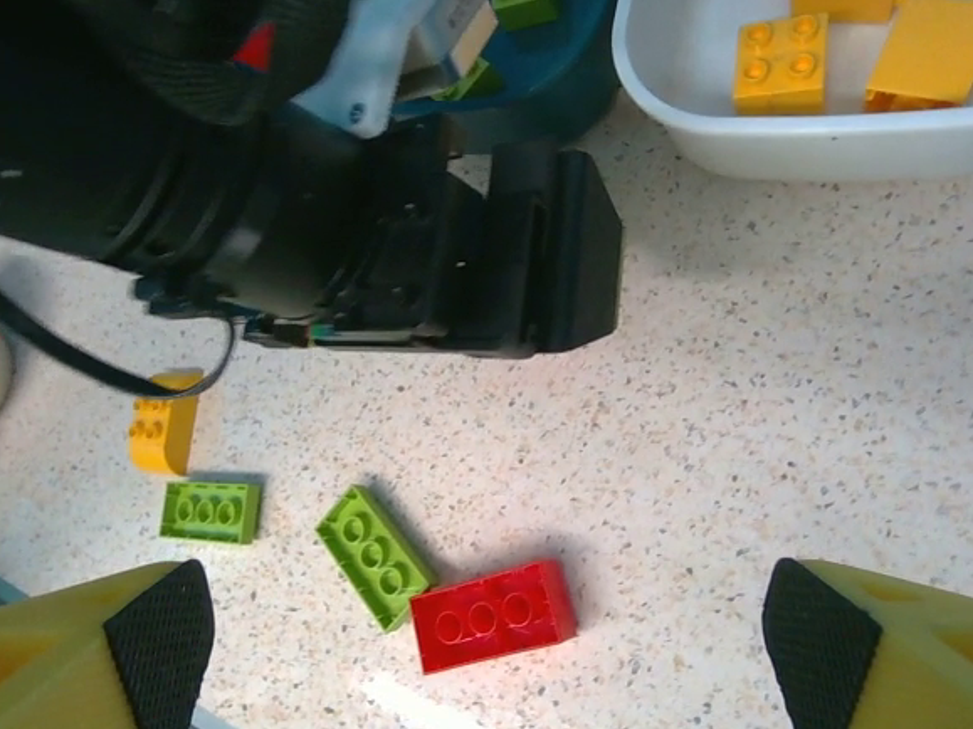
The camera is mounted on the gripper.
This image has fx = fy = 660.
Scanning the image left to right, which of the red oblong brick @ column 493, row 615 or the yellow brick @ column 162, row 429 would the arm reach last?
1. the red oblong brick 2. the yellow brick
1
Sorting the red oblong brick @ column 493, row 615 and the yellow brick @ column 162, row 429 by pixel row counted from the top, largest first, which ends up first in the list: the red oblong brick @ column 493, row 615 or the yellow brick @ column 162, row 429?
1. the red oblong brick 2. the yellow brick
1
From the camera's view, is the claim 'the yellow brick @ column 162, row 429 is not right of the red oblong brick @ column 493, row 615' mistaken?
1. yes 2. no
2
